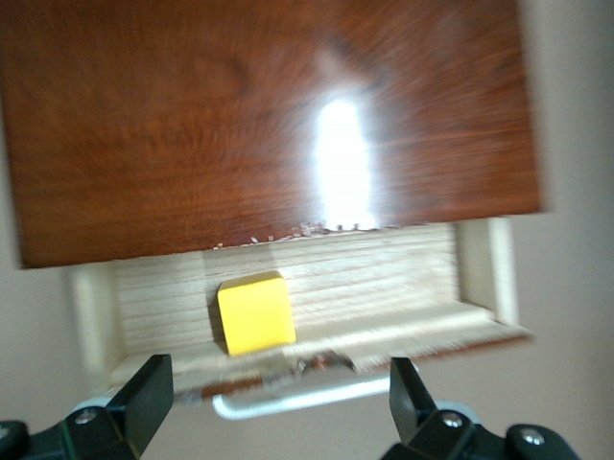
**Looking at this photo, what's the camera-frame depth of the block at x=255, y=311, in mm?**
From where the picture was taken, the block at x=255, y=311 is about 291 millimetres away.

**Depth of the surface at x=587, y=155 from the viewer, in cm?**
The camera sees the surface at x=587, y=155 at a depth of 43.0 centimetres.

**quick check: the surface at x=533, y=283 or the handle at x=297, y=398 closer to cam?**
Between the handle at x=297, y=398 and the surface at x=533, y=283, the nearer to the camera turns out to be the handle at x=297, y=398.

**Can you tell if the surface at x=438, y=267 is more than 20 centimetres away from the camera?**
yes

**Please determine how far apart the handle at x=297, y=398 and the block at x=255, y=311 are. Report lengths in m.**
From the handle at x=297, y=398 to the block at x=255, y=311 it is 0.077 metres.

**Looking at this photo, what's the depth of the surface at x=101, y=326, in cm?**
The camera sees the surface at x=101, y=326 at a depth of 27.0 centimetres.

